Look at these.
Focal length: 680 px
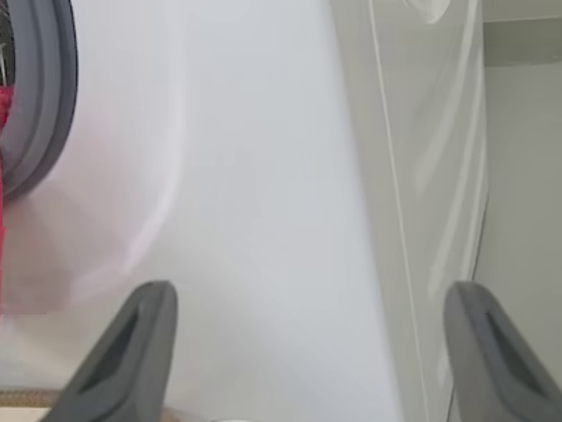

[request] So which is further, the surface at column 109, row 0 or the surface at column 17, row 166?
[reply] The surface at column 17, row 166
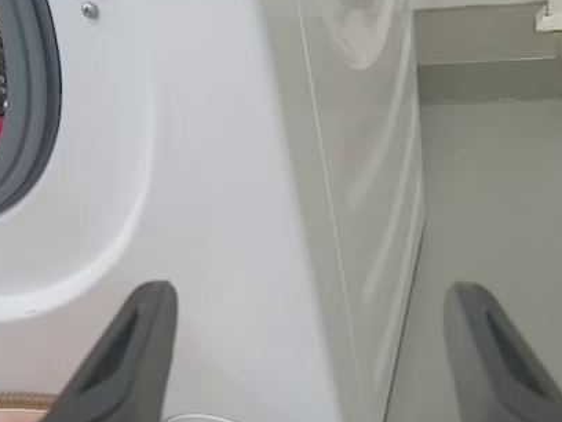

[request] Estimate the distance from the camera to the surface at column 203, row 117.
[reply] Approximately 0.329 meters
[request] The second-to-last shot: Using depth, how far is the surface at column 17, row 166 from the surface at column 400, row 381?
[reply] Approximately 0.236 meters
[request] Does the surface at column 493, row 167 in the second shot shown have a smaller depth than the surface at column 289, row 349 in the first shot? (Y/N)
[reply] N
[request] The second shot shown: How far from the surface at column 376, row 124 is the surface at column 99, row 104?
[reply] Approximately 0.220 meters
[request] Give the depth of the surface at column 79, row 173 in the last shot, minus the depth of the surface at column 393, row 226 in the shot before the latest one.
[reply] 0.062 meters
